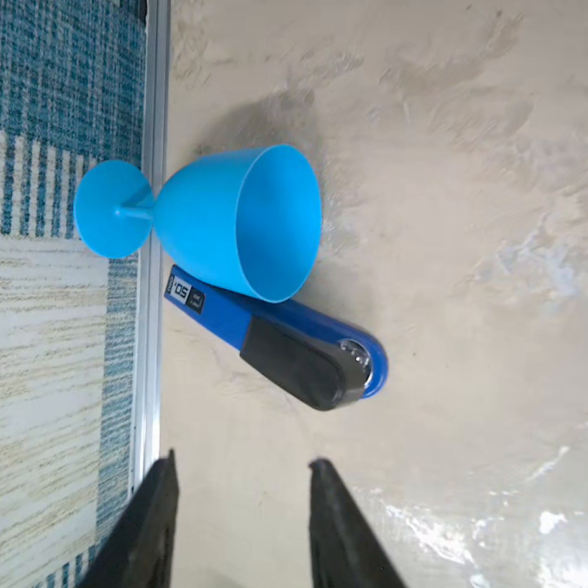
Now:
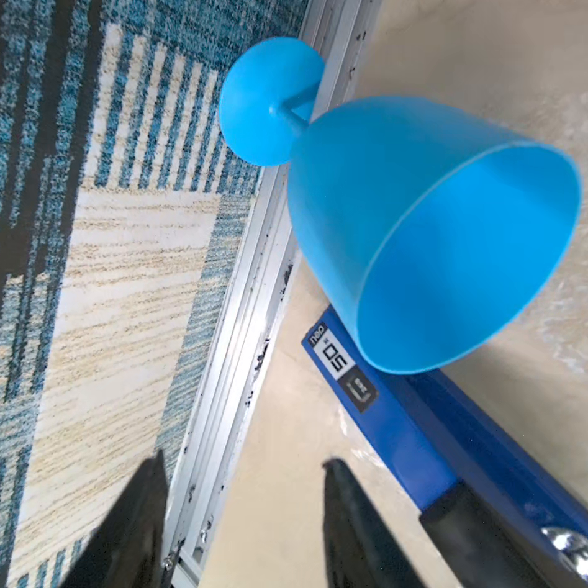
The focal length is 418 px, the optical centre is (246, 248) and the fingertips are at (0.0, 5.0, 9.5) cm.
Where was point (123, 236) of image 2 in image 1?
[30, 273]
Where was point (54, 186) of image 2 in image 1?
out of view
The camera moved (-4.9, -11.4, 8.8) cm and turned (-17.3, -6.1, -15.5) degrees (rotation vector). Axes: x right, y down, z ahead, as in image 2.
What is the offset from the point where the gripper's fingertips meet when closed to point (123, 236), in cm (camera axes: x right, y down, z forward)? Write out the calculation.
Same point in image 1: (30, 273)
Lens distortion: small
Without the rotation = (30, 273) rotated by (17.3, 6.1, 15.5) degrees = (93, 94)
Parallax in y = 94 − 236 = -142 px
Pixels from centre = 94 − 248 = -154 px
Depth = (focal length × move down − pixels from centre × move ahead) ÷ parallax = (418 × (-11.4) − (-154) × 8.8) ÷ (-142) = (-4765.2 − (-1355.2)) ÷ (-142) = -3410 ÷ (-142) = 24.0 cm
Right of the camera = (x − centre x) × depth ÷ focal length = (123 − 246) × 24.0 ÷ 418 = -7.1 cm
Down from the camera = (y − centre y) × depth ÷ focal length = (236 − 248) × 24.0 ÷ 418 = -0.7 cm
Offset = (right, down, depth) − fingertips = (-7.1, -0.7, 24.0) − (0.0, 5.0, 9.5) = (-7.1, -5.7, 14.5) cm
Is that point where the fingertips would close? no
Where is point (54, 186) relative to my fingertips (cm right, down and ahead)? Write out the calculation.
Same point in image 1: out of view, so can't triangulate
Depth ≈ 19.1 cm
Right of the camera ≈ -8.8 cm
Down from the camera ≈ -2.6 cm
Offset = (right, down, depth) − fingertips = (-8.8, -2.6, 19.1) − (0.0, 5.0, 9.5) = (-8.8, -7.6, 9.6) cm
Is that point where the fingertips would close? no
